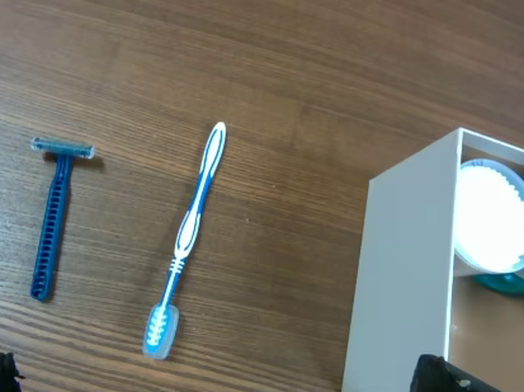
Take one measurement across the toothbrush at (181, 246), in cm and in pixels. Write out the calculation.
Actual size: about 18.0 cm
Endpoints: (153, 358), (212, 130)
Size in pixels = sqrt((212 - 153)^2 + (358 - 130)^2) = 236 px
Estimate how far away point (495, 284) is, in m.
0.357
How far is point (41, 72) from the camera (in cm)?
31.8
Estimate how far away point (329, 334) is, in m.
0.320
